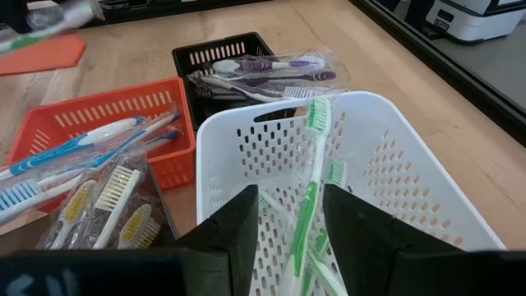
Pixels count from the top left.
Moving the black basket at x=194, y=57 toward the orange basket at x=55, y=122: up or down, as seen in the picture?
Down.

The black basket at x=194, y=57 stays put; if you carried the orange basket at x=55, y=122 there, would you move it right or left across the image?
Right.

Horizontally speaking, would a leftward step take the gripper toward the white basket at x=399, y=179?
No.

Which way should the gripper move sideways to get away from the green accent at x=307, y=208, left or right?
Left.

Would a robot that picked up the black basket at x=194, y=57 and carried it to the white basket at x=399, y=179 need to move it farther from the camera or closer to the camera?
Closer.

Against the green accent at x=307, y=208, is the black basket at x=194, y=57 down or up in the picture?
Up.

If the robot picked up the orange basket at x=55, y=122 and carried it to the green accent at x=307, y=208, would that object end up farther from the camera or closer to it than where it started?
Closer.

